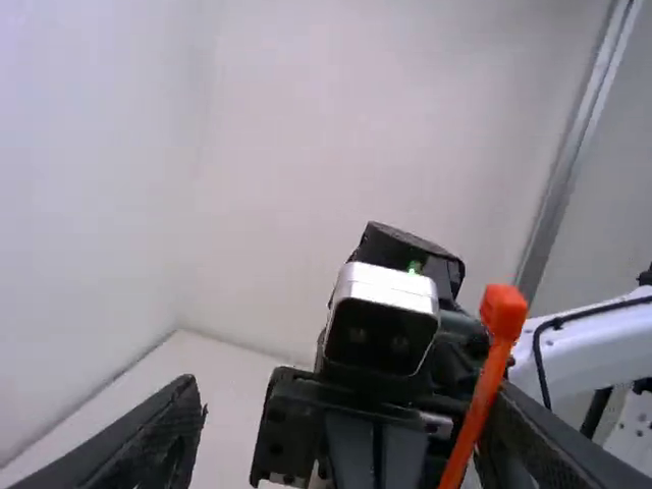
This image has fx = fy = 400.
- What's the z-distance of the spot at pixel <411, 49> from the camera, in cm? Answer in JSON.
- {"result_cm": 84.6}
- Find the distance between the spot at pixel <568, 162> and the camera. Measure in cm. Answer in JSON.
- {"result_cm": 80.7}
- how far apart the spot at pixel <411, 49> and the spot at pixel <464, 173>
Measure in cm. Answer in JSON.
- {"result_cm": 29.0}
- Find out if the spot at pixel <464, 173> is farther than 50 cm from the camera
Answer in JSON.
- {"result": true}
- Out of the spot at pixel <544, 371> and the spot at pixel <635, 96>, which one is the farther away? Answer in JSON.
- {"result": "spot at pixel <635, 96>"}
